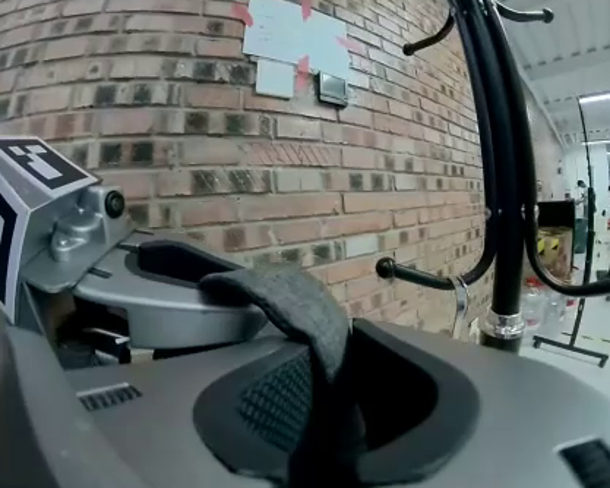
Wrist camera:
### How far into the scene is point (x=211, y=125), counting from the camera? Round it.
Approx. 41 centimeters.

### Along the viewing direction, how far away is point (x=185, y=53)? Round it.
Approx. 35 centimeters.

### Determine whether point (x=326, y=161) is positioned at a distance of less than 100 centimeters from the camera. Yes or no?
Yes.

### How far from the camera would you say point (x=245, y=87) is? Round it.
Approx. 42 centimeters.

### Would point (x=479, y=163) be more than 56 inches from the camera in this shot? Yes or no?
No.

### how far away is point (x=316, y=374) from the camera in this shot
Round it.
Approx. 9 centimeters.

